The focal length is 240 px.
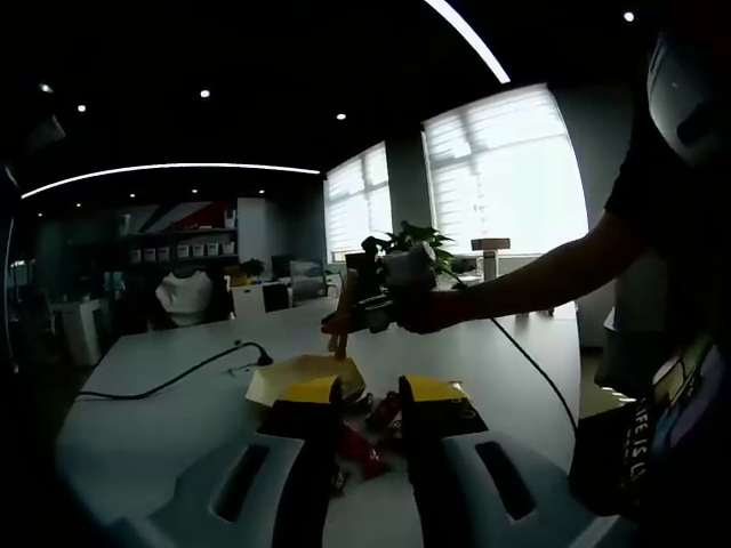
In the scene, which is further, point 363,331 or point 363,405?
point 363,331

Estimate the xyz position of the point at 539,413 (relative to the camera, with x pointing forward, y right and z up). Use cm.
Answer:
(23.0, 23.4, -19.9)

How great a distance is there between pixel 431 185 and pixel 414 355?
8.235 ft

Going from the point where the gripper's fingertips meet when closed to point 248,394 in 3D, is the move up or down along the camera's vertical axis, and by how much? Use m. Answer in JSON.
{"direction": "down", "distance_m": 0.142}

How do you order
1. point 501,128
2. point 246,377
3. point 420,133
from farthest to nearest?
point 420,133 > point 501,128 > point 246,377

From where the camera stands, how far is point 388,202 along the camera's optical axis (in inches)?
127.01

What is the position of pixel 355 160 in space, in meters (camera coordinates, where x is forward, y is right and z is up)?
(3.637, -0.273, 1.815)

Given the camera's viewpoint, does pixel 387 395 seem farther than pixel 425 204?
No

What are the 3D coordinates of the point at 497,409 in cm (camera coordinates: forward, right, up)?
(27.2, 18.1, -20.0)

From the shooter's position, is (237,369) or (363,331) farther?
(363,331)

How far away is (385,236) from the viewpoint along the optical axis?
10.908 feet

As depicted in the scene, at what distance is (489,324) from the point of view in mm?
663

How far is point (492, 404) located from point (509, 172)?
236.4 centimetres

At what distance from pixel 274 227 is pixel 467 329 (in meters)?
5.096

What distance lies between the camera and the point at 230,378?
406 mm

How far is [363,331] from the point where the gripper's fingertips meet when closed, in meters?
0.620

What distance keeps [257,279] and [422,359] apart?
2.940 meters

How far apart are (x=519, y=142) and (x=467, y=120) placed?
0.663 meters

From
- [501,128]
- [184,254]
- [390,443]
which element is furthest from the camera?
[184,254]

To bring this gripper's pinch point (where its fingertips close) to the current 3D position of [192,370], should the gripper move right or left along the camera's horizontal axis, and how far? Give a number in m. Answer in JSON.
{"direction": "left", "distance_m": 0.381}

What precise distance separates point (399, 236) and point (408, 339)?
49.7cm

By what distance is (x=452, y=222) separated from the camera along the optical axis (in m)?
2.524

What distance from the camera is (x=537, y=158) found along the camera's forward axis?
67.64 inches

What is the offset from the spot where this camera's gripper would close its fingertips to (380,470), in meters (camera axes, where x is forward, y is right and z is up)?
(0.067, 0.012, -0.163)

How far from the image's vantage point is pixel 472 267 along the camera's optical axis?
1803mm

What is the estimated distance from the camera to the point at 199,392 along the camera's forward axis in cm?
33.1

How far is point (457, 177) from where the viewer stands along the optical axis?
2396 millimetres
